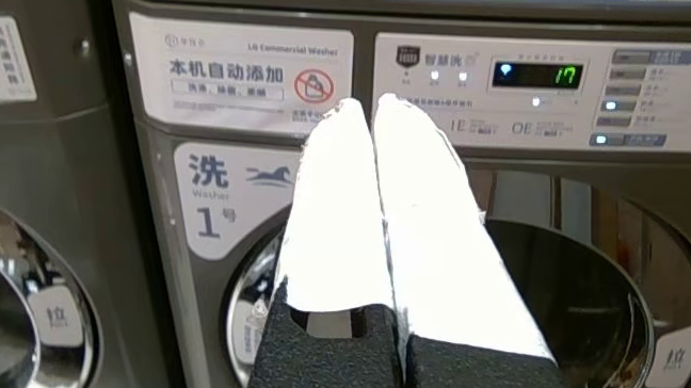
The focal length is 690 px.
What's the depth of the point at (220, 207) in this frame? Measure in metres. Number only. 0.681
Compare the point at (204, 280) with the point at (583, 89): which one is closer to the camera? point at (583, 89)
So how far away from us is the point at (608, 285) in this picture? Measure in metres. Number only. 0.750
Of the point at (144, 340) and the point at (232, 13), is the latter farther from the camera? no
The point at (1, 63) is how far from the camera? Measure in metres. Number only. 0.606
